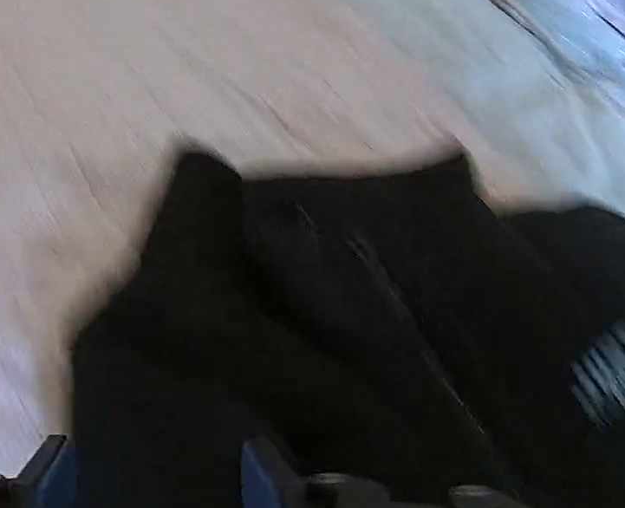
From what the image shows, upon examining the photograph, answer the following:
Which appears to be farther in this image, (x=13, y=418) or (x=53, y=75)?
(x=53, y=75)

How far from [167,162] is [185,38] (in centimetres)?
12.5

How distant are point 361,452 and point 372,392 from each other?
30mm

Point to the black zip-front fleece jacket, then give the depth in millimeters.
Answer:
(390, 365), 268 millimeters

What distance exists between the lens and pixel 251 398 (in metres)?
0.239

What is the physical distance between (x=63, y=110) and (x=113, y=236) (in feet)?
0.317

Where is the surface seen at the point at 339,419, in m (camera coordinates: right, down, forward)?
(0.011, 0.062, 0.241)

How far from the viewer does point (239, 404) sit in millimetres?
236

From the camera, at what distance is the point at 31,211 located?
29.1cm

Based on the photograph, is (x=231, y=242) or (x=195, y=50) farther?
(x=195, y=50)

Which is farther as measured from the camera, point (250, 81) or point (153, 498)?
point (250, 81)

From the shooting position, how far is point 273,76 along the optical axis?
1.345ft

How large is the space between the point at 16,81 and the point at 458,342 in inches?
11.15

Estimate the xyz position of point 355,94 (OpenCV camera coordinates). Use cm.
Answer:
(3.1, -10.6, 42.4)

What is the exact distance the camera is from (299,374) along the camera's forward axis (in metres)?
0.252

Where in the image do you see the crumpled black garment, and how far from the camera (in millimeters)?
(346, 330), 272 millimeters

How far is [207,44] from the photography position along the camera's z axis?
414 millimetres

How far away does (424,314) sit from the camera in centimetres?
29.4

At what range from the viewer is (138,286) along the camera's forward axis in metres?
0.270
